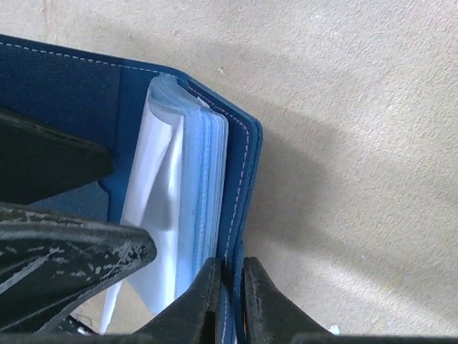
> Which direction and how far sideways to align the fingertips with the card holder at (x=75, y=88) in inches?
2.6 inches to the left
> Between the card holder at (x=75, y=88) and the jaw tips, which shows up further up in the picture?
the card holder at (x=75, y=88)
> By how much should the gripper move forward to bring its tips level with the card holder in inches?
around 2.6 inches
